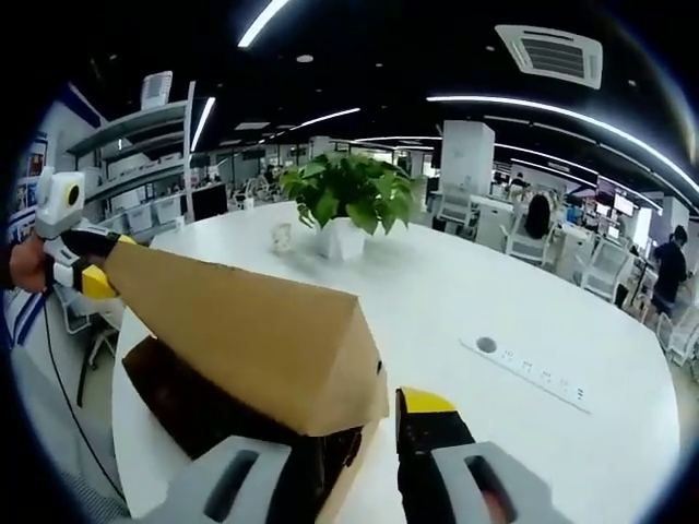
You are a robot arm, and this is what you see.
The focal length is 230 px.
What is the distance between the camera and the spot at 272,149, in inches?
213.0in
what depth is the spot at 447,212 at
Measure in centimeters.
301.3cm
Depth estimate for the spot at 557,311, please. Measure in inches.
17.2in
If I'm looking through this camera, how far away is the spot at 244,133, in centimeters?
464.3cm
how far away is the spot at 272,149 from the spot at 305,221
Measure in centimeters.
644.8cm
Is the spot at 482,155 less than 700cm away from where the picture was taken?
Yep
